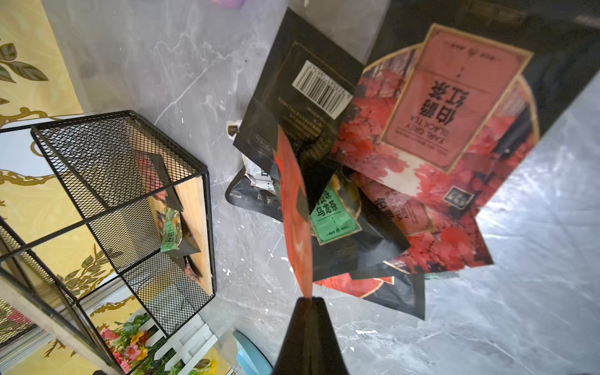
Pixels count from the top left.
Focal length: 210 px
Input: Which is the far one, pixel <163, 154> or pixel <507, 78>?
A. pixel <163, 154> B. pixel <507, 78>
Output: A. pixel <163, 154>
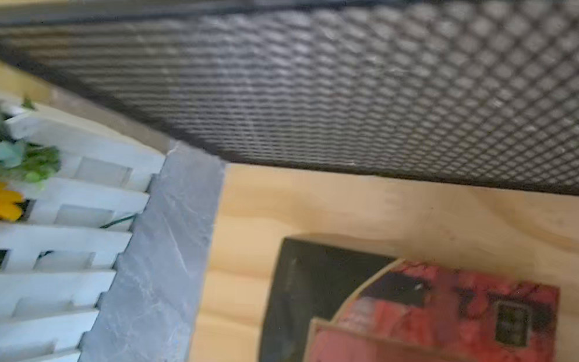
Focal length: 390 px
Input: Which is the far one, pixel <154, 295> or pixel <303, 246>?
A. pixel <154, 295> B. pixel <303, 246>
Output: A. pixel <154, 295>
